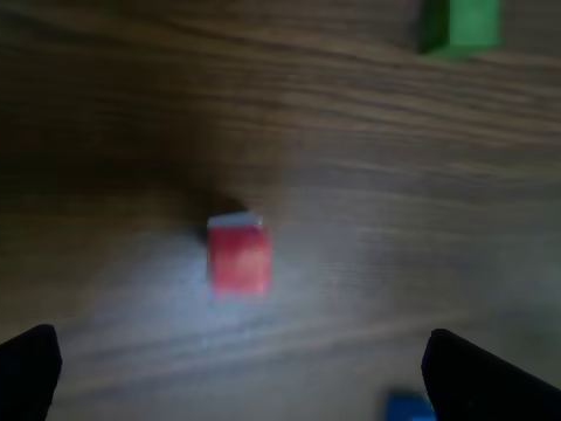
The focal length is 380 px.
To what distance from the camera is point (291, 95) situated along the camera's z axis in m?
0.216

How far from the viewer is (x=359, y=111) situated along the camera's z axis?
228 millimetres

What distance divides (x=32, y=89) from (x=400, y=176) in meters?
0.211

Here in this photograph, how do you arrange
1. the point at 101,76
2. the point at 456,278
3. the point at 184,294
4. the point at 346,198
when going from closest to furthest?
the point at 101,76
the point at 184,294
the point at 346,198
the point at 456,278

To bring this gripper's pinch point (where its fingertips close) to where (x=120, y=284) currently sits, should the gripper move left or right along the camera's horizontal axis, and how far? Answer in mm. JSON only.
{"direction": "left", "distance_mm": 77}

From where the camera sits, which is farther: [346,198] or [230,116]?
[346,198]

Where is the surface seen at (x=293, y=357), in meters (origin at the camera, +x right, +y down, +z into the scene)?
(0.008, 0.090, 0.235)

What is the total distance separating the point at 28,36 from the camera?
0.578 ft

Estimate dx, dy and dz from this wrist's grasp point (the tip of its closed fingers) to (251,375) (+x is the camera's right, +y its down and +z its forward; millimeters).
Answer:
(-7, 65, 134)

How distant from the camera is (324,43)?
0.218 m

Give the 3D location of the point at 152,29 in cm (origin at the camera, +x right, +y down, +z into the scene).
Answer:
(-6.7, -9.5, 19.2)

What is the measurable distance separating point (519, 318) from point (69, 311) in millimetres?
290

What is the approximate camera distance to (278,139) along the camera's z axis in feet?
0.711

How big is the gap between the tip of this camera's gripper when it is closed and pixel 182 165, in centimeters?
13.1

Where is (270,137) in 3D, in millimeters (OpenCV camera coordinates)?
(-6, -41, 215)

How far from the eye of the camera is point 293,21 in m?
0.214

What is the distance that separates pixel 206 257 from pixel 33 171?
0.337 feet

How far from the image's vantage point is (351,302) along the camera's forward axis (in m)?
0.241

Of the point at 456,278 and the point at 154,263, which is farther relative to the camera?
the point at 456,278

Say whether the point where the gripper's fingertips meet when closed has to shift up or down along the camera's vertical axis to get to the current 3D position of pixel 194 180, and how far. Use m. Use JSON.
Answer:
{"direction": "up", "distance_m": 0.052}

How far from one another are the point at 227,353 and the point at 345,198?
0.116m

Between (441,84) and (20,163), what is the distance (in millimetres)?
243

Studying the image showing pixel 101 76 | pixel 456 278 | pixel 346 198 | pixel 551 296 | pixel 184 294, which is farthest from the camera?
pixel 551 296

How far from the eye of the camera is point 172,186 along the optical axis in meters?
0.203

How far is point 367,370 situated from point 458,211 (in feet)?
0.383

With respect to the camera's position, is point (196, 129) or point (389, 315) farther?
point (389, 315)

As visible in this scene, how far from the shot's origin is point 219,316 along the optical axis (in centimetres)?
21.9
